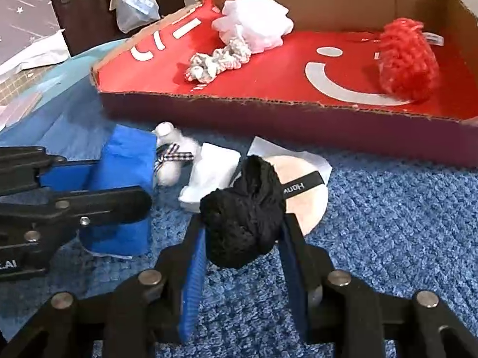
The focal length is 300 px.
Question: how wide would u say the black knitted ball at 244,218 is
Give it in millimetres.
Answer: Approx. 40 millimetres

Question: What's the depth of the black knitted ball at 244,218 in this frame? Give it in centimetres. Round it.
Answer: Approx. 10 centimetres

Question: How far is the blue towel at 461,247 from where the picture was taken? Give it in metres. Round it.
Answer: Approx. 0.12 metres

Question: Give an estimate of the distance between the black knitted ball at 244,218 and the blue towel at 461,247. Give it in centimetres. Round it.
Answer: Approx. 12 centimetres

